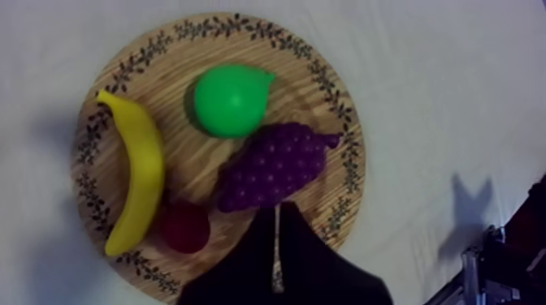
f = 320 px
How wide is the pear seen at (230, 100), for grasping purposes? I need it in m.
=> 0.069
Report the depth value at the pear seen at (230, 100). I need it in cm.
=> 27.3
